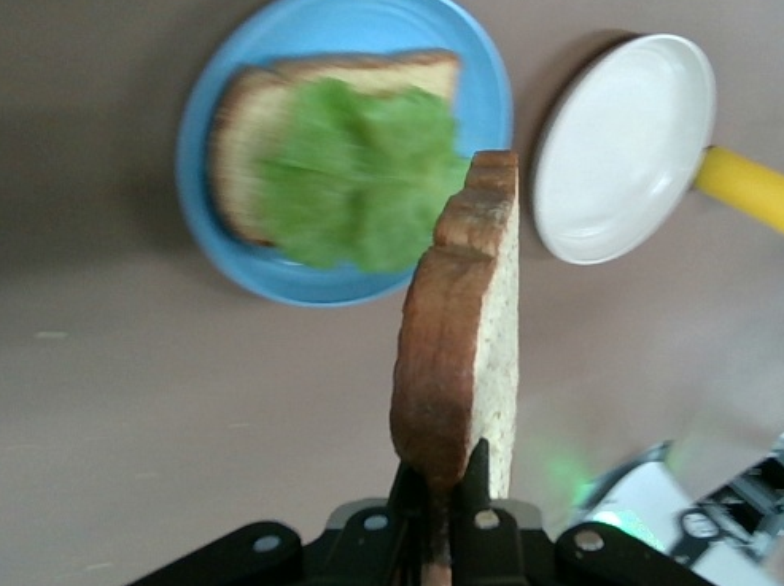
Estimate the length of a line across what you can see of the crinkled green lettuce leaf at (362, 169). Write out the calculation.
Actual span ~ 10.1 cm
Edge pixels: (353, 263), (370, 95)
Span in the image = sqrt((370 - 353)**2 + (263 - 95)**2) = 169 px
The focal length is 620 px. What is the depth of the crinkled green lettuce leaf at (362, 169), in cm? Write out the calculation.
Depth = focal length * actual span / span in the image = 620 * 10.1 / 169 = 37.1 cm
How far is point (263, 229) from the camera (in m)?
0.346
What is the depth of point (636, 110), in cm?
51.9
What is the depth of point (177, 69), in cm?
29.9
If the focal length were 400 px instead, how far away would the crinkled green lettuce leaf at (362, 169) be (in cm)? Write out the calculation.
Depth = focal length * actual span / span in the image = 400 * 10.1 / 169 = 23.9 cm
